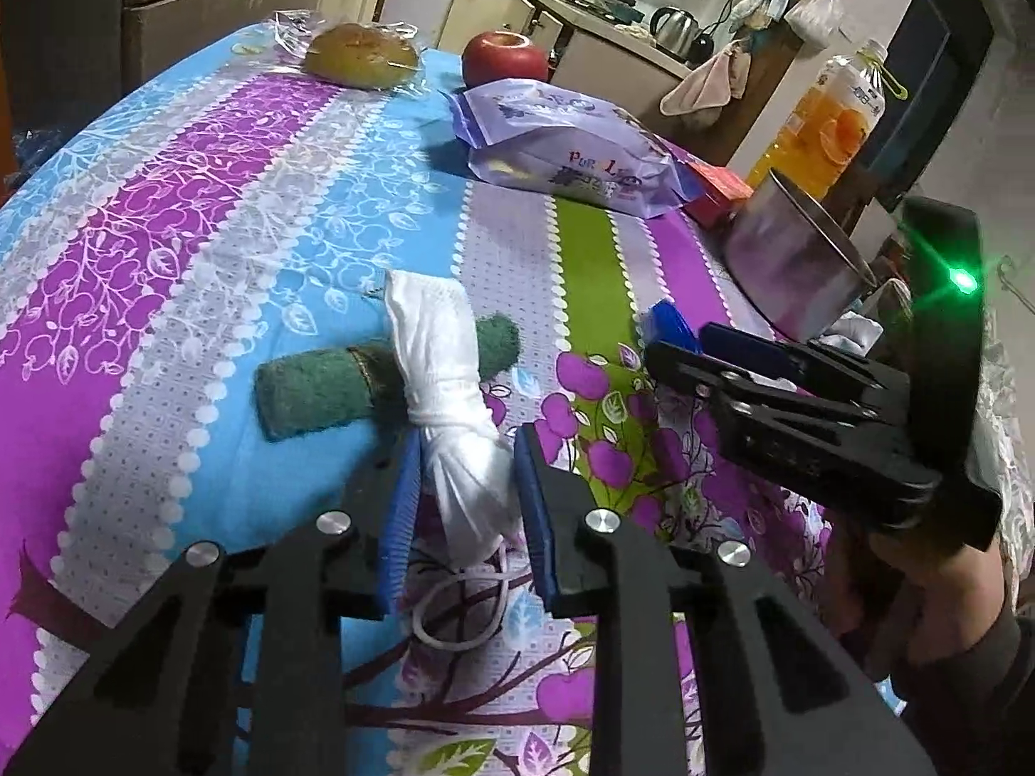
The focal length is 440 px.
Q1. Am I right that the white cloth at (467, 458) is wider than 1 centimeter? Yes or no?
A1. yes

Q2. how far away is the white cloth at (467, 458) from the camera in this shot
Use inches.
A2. Looks like 4.3 inches.

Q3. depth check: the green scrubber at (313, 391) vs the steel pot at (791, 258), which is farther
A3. The more distant is the steel pot.

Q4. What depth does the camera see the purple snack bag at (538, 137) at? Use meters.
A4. I'd say 0.243 meters.

